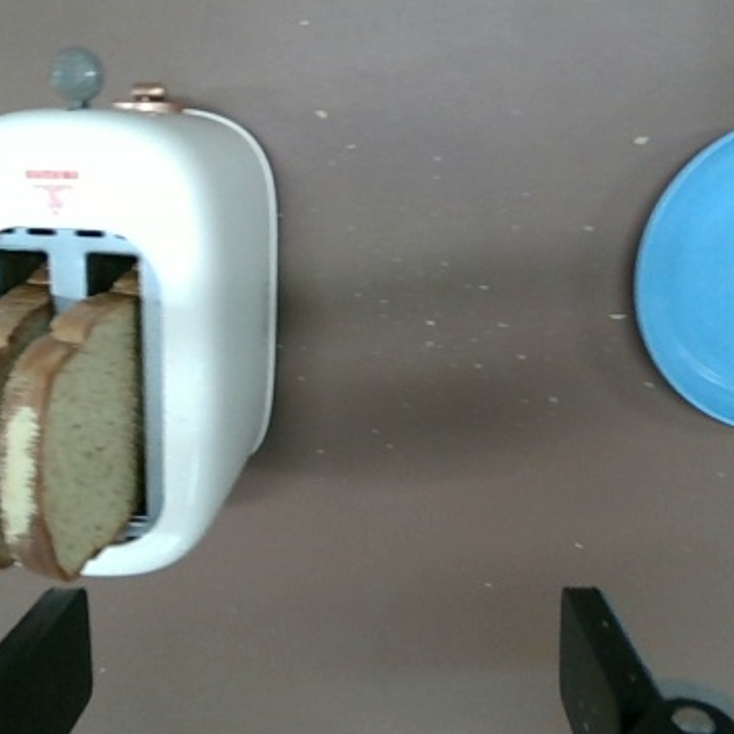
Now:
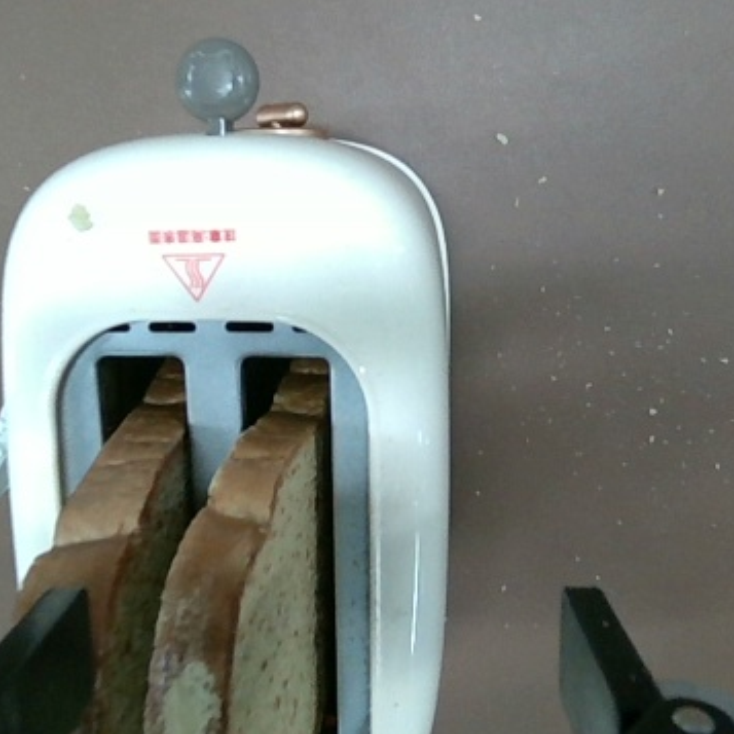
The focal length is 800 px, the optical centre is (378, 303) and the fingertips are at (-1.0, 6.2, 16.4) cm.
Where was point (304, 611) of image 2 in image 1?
[119, 413]
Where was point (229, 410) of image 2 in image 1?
[78, 286]
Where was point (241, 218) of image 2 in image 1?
[83, 165]
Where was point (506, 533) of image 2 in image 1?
[323, 409]
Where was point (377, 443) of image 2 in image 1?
[167, 310]
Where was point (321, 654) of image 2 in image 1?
[139, 451]
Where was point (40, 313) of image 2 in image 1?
out of view
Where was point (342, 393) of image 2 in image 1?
[146, 279]
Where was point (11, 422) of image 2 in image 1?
out of view
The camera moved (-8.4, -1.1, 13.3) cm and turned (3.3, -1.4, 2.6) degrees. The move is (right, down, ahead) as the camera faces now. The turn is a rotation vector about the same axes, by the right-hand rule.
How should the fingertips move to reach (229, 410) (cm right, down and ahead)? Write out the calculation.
Match in image 1: (78, 286)
Lens distortion: small
With the camera's turn undone = (78, 286) rotated by (-3.3, 1.4, -2.6) degrees = (100, 345)
Shift in x = 100 − 229 = -129 px
Pixels from centre = 100 − 378 = -278 px
Depth = (focal length × move right − pixels from centre × move ahead) / shift = (800 × (-8.4) − (-278) × 13.3) / (-129) = (-6720 − (-3697.4)) / (-129) = -3022.6 / (-129) = 23.4 cm
Right of the camera = (x − centre x) × depth / focal length = (229 − 378) × 23.4 / 800 = -4.4 cm
Down from the camera = (y − centre y) × depth / focal length = (410 − 303) × 23.4 / 800 = 3.1 cm
Offset = (right, down, depth) − fingertips = (-4.4, 3.1, 23.4) − (-1.0, 6.2, 16.4) = (-3.4, -3.1, 7.0) cm
If I closed now, would that point be between the fingertips? no
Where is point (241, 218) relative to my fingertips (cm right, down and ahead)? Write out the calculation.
Match in image 1: (83, 165)
Lens distortion: small
With the camera's turn undone = (83, 165) rotated by (-3.3, 1.4, -2.6) degrees = (102, 226)
Shift in x = 102 − 241 = -139 px
Pixels from centre = 102 − 378 = -276 px
Depth = (focal length × move right − pixels from centre × move ahead) / shift = (800 × (-8.4) − (-276) × 13.3) / (-139) = (-6720 − (-3670.8)) / (-139) = -3049.2 / (-139) = 21.9 cm
Right of the camera = (x − centre x) × depth / focal length = (241 − 378) × 21.9 / 800 = -3.8 cm
Down from the camera = (y − centre y) × depth / focal length = (218 − 303) × 21.9 / 800 = -2.3 cm
Offset = (right, down, depth) − fingertips = (-3.8, -2.3, 21.9) − (-1.0, 6.2, 16.4) = (-2.8, -8.5, 5.5) cm
If I closed now, would that point be between the fingertips? no
